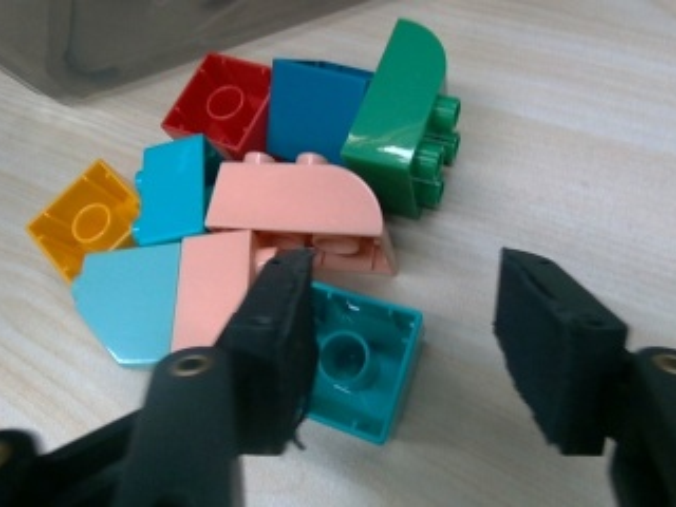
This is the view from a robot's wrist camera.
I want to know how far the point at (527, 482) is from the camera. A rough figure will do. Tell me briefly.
113 mm from the camera.

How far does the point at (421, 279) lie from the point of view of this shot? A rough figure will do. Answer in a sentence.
Its depth is about 137 mm.

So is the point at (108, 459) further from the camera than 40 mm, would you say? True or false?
true

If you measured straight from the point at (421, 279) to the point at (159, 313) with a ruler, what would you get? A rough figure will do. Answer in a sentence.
It comes to 73 mm.

